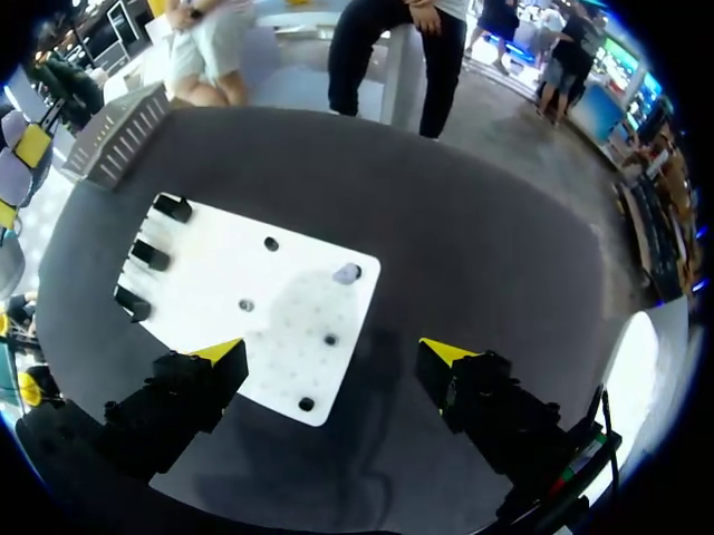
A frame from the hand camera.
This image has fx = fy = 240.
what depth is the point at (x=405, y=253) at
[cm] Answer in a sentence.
The z-distance from the camera to the point at (x=405, y=253) is 21.0 centimetres.
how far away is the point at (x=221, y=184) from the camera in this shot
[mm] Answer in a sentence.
In camera coordinates, the point at (x=221, y=184) has a depth of 242 millimetres.
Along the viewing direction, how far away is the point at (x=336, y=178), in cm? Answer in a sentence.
In camera coordinates, the point at (x=336, y=178) has a depth of 23.7 centimetres.
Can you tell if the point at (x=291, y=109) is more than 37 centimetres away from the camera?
no
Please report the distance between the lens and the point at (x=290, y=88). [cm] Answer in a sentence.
Seen from the camera, the point at (x=290, y=88) lies at a depth of 130.3 centimetres.
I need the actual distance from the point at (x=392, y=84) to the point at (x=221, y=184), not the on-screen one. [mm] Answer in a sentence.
Taking depth into account, the point at (x=392, y=84) and the point at (x=221, y=184) are 861 millimetres apart.
